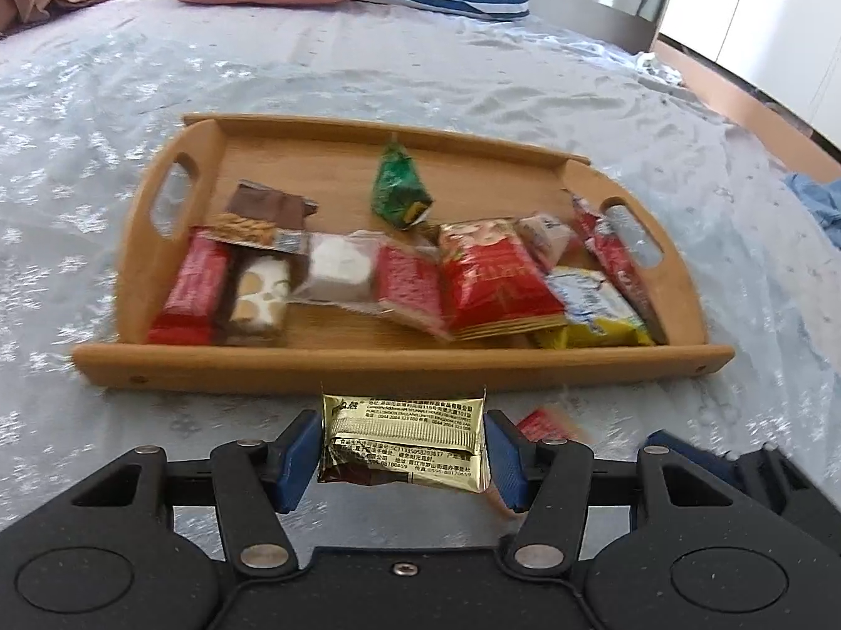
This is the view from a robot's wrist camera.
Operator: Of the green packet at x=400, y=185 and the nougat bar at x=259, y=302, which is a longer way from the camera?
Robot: Farther: the green packet
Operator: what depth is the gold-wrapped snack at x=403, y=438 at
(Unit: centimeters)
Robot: About 14.6 centimeters.
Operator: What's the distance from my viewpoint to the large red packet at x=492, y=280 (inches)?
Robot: Roughly 9.0 inches.
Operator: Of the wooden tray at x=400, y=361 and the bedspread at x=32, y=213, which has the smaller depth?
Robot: The wooden tray is nearer.
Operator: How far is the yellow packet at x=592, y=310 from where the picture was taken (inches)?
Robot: Somewhere near 9.8 inches.
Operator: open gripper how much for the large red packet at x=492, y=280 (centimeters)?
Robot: Just about 5.3 centimeters.
